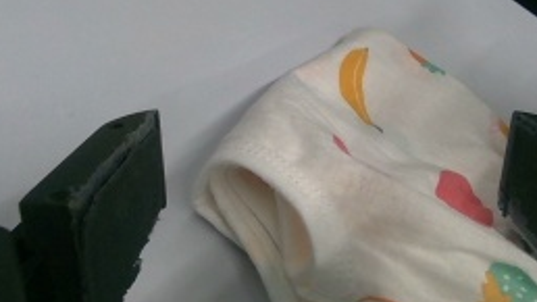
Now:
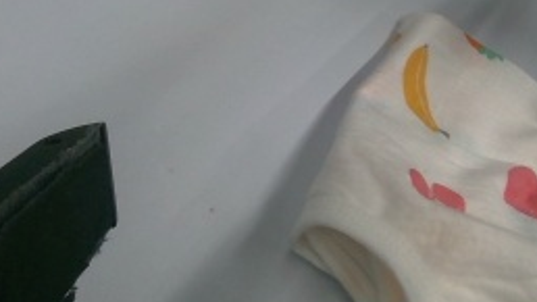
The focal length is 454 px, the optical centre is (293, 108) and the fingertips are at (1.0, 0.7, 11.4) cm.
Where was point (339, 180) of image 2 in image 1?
[256, 126]
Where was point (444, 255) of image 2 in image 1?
[360, 208]
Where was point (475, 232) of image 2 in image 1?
[397, 192]
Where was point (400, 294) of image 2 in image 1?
[306, 242]
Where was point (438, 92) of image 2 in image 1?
[375, 92]
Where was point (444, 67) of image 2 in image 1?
[383, 71]
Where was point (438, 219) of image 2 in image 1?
[357, 173]
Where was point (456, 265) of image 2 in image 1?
[373, 221]
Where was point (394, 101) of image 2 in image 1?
[328, 87]
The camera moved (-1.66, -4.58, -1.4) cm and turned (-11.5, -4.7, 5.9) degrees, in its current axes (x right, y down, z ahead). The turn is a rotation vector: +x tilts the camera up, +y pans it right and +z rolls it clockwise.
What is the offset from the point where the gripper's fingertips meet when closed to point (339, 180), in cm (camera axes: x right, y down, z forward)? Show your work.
Match in image 1: (256, 126)
Lens distortion: small
Without the rotation = (256, 126) rotated by (11.5, 4.7, -5.9) degrees = (290, 36)
Shift in y = 36 - 180 = -144 px
Pixels from centre = 36 - 108 = -72 px
Depth = (focal length · move down - pixels from centre · move ahead) / shift = (454 · (-4.58) - (-72) · (-1.4)) / (-144) = (-2079.32 - 100.8) / (-144) = -2180.12 / (-144) = 15.1 cm
Right of the camera = (x - centre x) · depth / focal length = (339 - 293) · 15.1 / 454 = 1.5 cm
Down from the camera = (y - centre y) · depth / focal length = (180 - 108) · 15.1 / 454 = 2.4 cm
Offset = (right, down, depth) - fingertips = (1.5, 2.4, 15.1) - (1.0, 0.7, 11.4) = (0.5, 1.7, 3.7) cm
Is that point where the fingertips would close? no
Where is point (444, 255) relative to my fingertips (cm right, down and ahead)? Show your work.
Match in image 1: (360, 208)
Lens distortion: small
Without the rotation = (360, 208) rotated by (11.5, 4.7, -5.9) degrees = (402, 107)
Shift in y = 107 - 255 = -148 px
Pixels from centre = 107 - 108 = -1 px
Depth = (focal length · move down - pixels from centre · move ahead) / shift = (454 · (-4.58) - (-1) · (-1.4)) / (-148) = (-2079.32 - 1.4) / (-148) = -2080.72 / (-148) = 14.1 cm
Right of the camera = (x - centre x) · depth / focal length = (444 - 293) · 14.1 / 454 = 4.7 cm
Down from the camera = (y - centre y) · depth / focal length = (255 - 108) · 14.1 / 454 = 4.6 cm
Offset = (right, down, depth) - fingertips = (4.7, 4.6, 14.1) - (1.0, 0.7, 11.4) = (3.7, 3.9, 2.7) cm
Is that point where the fingertips would close? no
